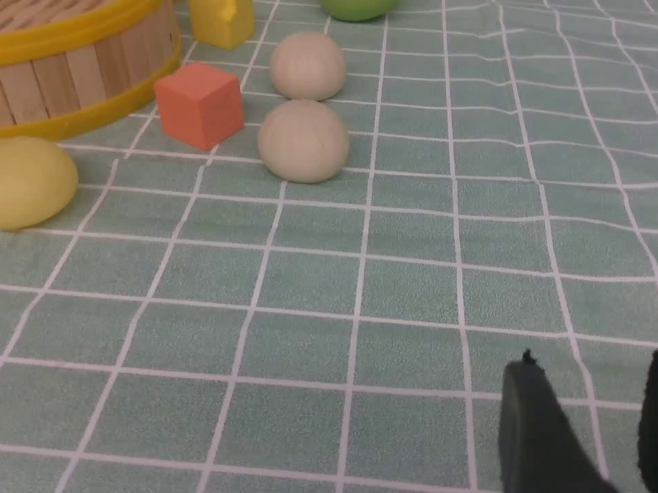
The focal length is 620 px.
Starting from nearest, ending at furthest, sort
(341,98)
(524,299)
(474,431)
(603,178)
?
(474,431), (524,299), (603,178), (341,98)

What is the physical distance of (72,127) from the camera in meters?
0.398

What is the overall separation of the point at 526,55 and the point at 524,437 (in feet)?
1.471

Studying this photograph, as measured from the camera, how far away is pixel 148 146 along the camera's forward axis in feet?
1.366

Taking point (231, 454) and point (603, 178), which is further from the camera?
point (603, 178)

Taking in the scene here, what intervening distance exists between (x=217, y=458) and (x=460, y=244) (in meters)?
0.157

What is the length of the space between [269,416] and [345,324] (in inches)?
2.19

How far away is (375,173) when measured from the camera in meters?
0.370

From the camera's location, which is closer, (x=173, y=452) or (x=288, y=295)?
(x=173, y=452)

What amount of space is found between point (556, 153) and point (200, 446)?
0.863 feet

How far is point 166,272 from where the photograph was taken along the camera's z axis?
317 millimetres

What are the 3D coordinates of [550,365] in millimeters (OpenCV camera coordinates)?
(90, 48, 250)

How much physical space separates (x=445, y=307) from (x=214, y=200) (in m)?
0.155

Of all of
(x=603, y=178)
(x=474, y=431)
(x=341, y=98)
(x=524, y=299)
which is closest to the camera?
(x=474, y=431)

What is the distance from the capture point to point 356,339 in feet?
0.887

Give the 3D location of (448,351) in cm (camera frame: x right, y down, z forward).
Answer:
(5.0, 4.4, 26.0)

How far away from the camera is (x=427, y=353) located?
0.261 m

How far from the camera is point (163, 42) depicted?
434 millimetres

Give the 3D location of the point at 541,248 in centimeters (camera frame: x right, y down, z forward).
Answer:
(10.5, 0.1, 30.6)

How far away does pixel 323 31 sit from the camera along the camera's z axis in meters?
0.526

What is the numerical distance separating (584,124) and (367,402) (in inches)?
9.91

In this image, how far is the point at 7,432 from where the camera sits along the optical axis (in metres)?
0.251
